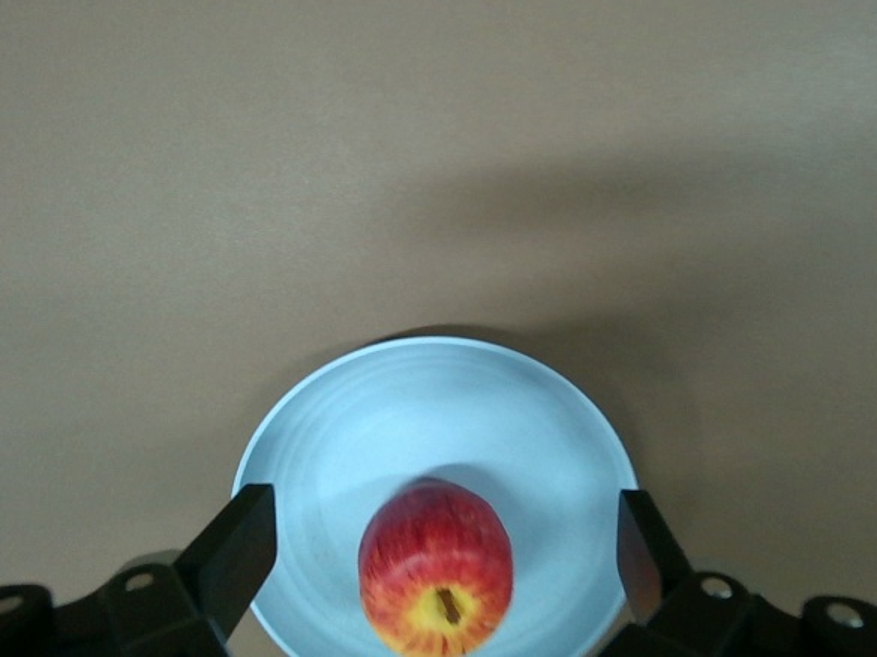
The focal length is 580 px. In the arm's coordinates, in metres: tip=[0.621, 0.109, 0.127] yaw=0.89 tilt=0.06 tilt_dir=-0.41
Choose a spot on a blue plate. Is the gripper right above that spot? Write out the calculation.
Blue plate: pixel (471, 413)
Spot straight below the gripper: (459, 395)
Offset right in the picture ≈ 0.005 m
Offset up in the picture ≈ -0.010 m
Picture right, in the arm's axes = (cos(yaw), sin(yaw)) = (cos(0.89), sin(0.89)) = (0.629, 0.777)
Picture up, in the arm's axes = (-sin(yaw), cos(yaw)) = (-0.777, 0.629)
Move = offset right × picture right + offset up × picture up = 0.005 × (0.629, 0.777) + (-0.010) × (-0.777, 0.629) = (0.011, -0.002) m
New position = tip + move = (0.621, 0.109) + (0.011, -0.002) = (0.632, 0.107) m
Distance to move = √(0.011² + (-0.002)²) = 0.011 m
Lined up (within 0.02 m)? 0.011 < 0.02, so yes
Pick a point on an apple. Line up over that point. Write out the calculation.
Apple: pixel (435, 548)
Spot straight below the gripper: (459, 395)
Offset right in the picture ≈ -0.011 m
Offset up in the picture ≈ -0.050 m
Picture right, in the arm's axes = (cos(yaw), sin(yaw)) = (cos(0.89), sin(0.89)) = (0.629, 0.777)
Picture up, in the arm's axes = (-sin(yaw), cos(yaw)) = (-0.777, 0.629)
Move = offset right × picture right + offset up × picture up = -0.011 × (0.629, 0.777) + (-0.050) × (-0.777, 0.629) = (0.032, -0.040) m
New position = tip + move = (0.621, 0.109) + (0.032, -0.040) = (0.653, 0.069) m
Distance to move = √(0.032² + (-0.040)²) = 0.051 m
Lined up before the move (within 0.02 m)? 0.051 ≥ 0.02, so no
